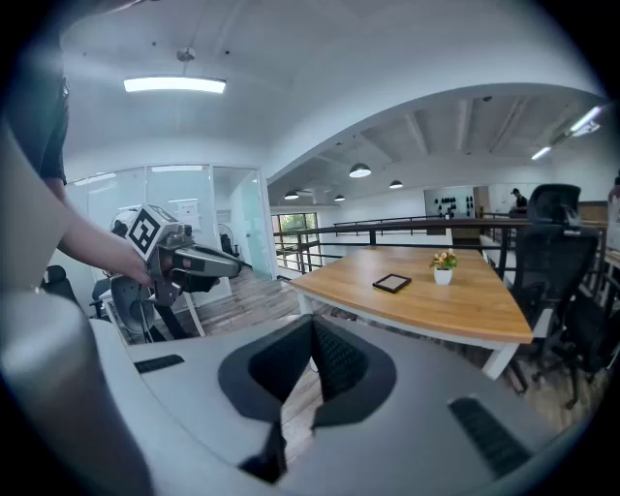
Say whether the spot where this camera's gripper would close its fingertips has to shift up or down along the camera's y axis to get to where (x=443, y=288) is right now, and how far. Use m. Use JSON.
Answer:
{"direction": "down", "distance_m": 0.124}

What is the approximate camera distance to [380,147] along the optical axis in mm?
4041

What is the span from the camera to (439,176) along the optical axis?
13.738ft

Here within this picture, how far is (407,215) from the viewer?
539.6cm

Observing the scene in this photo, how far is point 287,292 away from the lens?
236.4cm

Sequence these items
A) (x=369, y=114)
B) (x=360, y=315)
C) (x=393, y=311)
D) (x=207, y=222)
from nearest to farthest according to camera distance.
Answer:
(x=393, y=311), (x=360, y=315), (x=369, y=114), (x=207, y=222)

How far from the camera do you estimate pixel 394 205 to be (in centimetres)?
565.8

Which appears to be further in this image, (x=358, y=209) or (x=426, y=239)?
(x=358, y=209)

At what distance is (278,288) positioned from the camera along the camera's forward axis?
2.547 metres

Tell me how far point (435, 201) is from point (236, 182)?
7.186m

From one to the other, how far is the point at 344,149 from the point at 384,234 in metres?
4.061

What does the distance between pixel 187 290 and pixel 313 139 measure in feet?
7.398

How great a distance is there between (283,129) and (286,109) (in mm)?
368

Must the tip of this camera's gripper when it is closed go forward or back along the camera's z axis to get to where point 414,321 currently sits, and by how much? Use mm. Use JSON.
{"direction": "forward", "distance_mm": 248}

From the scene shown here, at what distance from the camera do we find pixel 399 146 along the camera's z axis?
156.20 inches

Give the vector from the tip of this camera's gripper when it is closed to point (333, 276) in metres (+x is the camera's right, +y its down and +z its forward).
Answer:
(0.127, 0.122, 0.682)

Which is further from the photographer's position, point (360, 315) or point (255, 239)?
point (255, 239)

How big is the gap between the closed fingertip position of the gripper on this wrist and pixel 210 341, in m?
0.068

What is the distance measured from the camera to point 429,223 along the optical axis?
1.088 m

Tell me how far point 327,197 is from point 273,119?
4516 millimetres

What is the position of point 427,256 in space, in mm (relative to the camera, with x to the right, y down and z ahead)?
(807, 80, 862)

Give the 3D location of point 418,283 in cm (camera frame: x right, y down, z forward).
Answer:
(47.2, 17.1, 55.0)

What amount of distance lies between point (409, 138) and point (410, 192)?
2.295m

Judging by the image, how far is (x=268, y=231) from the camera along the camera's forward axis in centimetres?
286.3

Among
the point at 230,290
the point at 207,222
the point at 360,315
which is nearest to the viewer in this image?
the point at 360,315

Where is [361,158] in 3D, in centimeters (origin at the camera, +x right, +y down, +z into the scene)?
(172.1, -297.8, 447.4)

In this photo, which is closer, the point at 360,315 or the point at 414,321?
the point at 414,321
